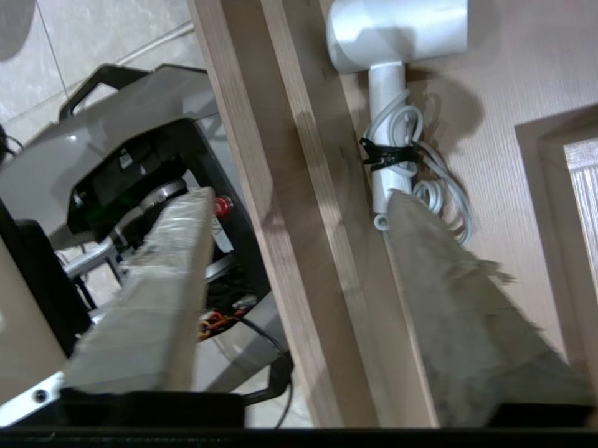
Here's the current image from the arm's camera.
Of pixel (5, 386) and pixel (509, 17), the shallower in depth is pixel (5, 386).
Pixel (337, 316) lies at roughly 34.5 cm from the camera.
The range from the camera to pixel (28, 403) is 30.6 cm.
